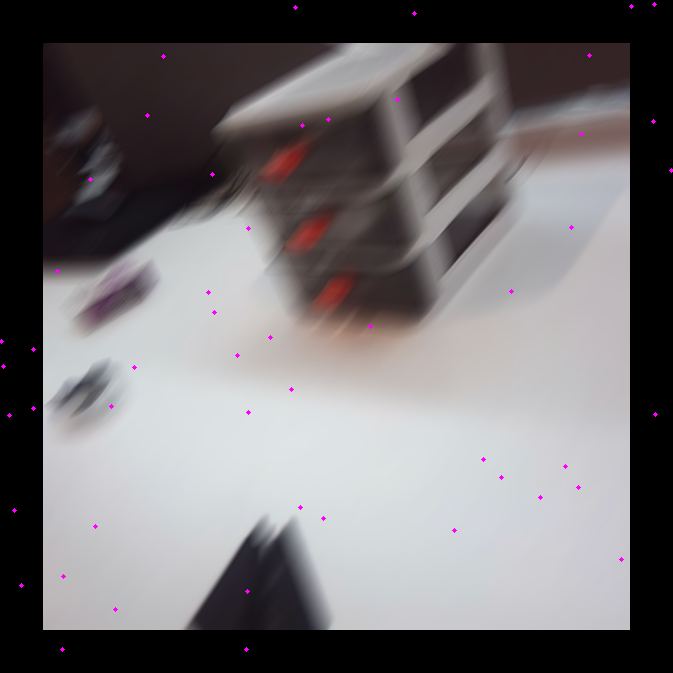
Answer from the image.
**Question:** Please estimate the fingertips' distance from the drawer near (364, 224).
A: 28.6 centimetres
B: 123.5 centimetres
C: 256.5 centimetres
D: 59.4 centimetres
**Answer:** A

